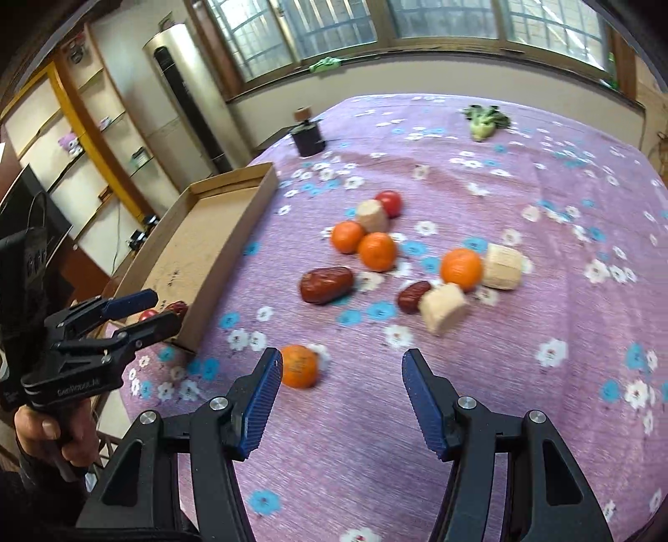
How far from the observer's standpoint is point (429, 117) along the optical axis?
0.425 m

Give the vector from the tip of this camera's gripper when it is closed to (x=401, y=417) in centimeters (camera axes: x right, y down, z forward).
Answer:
(3.9, 5.1, 2.4)

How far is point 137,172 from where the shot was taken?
1.365 metres

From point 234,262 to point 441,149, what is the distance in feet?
1.113

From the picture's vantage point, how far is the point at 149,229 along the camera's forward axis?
1524mm

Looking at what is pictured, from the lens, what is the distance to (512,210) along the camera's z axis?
0.711 ft

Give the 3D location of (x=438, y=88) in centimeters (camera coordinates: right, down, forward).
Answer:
(48.5, -98.9, 92.4)

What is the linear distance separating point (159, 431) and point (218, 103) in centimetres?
215.3

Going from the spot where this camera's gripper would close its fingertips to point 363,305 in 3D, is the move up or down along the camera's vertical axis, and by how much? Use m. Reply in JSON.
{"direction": "up", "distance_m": 0.022}

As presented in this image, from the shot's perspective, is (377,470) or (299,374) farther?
(299,374)

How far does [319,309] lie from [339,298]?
0.020 meters

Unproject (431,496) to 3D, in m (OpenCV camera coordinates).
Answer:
(0.056, 0.131, 0.114)

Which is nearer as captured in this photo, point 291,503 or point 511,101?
point 291,503

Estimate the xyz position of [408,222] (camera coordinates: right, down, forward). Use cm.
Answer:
(7.0, -6.8, 25.6)

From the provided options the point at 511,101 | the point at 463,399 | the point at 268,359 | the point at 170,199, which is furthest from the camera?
the point at 170,199

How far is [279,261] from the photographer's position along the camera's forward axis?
0.278 meters

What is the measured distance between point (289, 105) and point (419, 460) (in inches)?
76.35

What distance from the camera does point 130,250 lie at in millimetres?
1580

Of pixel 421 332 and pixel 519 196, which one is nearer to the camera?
pixel 421 332

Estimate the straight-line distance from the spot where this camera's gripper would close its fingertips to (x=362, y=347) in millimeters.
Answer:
65

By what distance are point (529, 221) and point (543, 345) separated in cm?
13.3

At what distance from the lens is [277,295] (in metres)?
0.247

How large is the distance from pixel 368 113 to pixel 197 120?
160.4 centimetres

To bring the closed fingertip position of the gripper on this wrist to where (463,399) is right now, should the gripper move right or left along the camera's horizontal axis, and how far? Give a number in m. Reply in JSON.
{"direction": "right", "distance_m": 0.041}

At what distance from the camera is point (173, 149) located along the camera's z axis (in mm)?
1609

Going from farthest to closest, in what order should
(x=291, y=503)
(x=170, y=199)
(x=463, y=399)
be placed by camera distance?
(x=170, y=199)
(x=291, y=503)
(x=463, y=399)

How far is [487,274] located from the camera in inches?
6.89
